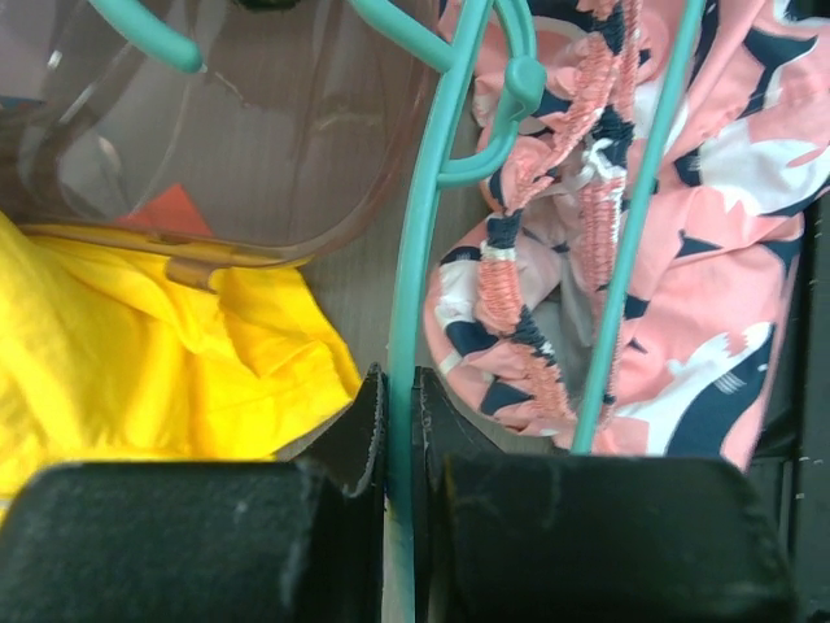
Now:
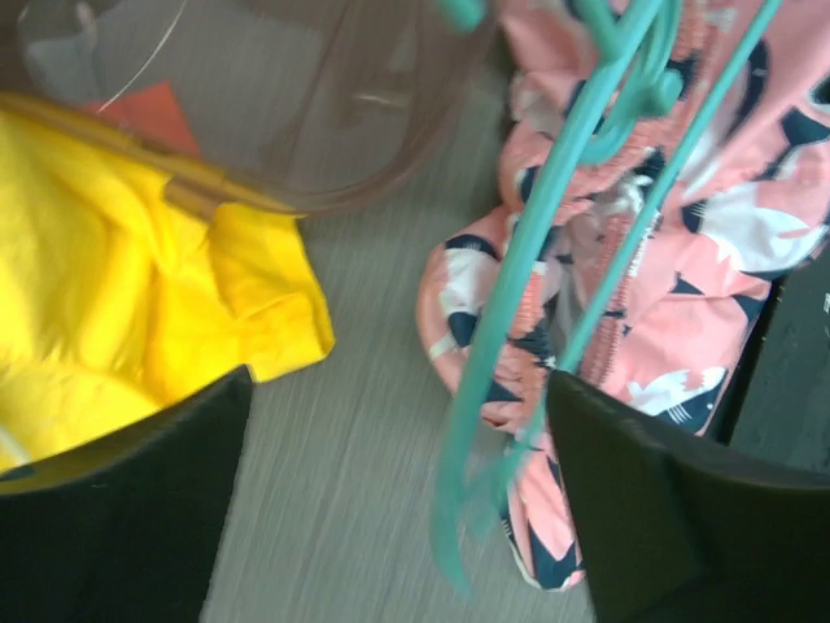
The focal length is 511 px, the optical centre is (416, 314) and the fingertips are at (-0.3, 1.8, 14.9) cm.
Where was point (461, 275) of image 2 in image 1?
[454, 287]
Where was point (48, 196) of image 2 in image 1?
[71, 298]
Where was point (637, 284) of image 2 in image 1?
[642, 255]
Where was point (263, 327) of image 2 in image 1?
[292, 382]
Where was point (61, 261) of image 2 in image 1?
[93, 354]
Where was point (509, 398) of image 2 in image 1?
[522, 398]
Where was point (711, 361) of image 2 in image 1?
[751, 318]
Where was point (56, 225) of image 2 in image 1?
[82, 322]
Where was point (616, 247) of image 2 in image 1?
[595, 217]
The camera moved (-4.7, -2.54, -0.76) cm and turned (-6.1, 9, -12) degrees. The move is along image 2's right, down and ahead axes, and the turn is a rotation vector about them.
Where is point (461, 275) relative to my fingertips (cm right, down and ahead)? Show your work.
In image 1: (454, 287)
Lens distortion: small
Corrected for the turn = (454, 287) rotated by (6.1, -9, 12) degrees = (385, 232)
Disparity in x = 385 - 461 = -76 px
Pixels from centre = 385 - 416 = -31 px
Depth = (focal length * move right - pixels from centre * move ahead) / disparity = (511 * (-4.7) - (-31) * (-0.76)) / (-76) = (-2401.7 - 23.56) / (-76) = -2425.26 / (-76) = 31.9 cm
Right of the camera = (x - centre x) * depth / focal length = (461 - 416) * 31.9 / 511 = 2.8 cm
Down from the camera = (y - centre y) * depth / focal length = (275 - 314) * 31.9 / 511 = -2.4 cm
Offset = (right, down, depth) - fingertips = (2.8, -2.4, 31.9) - (-0.3, 1.8, 14.9) = (3.1, -4.2, 17.0) cm
Between the fingers? no
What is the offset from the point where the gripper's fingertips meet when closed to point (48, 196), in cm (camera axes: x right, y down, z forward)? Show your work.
In image 1: (71, 298)
Lens distortion: small
Corrected for the turn = (71, 298) rotated by (6.1, -9, 12) degrees = (-49, 146)
Disparity in x = -49 - 48 = -97 px
Pixels from centre = -49 - 416 = -465 px
Depth = (focal length * move right - pixels from centre * move ahead) / disparity = (511 * (-4.7) - (-465) * (-0.76)) / (-97) = (-2401.7 - 353.4) / (-97) = -2755.1 / (-97) = 28.4 cm
Right of the camera ≈ -20.7 cm
Down from the camera ≈ -6.6 cm
Offset = (right, down, depth) - fingertips = (-20.7, -6.6, 28.4) - (-0.3, 1.8, 14.9) = (-20.4, -8.4, 13.5) cm
Between the fingers? no
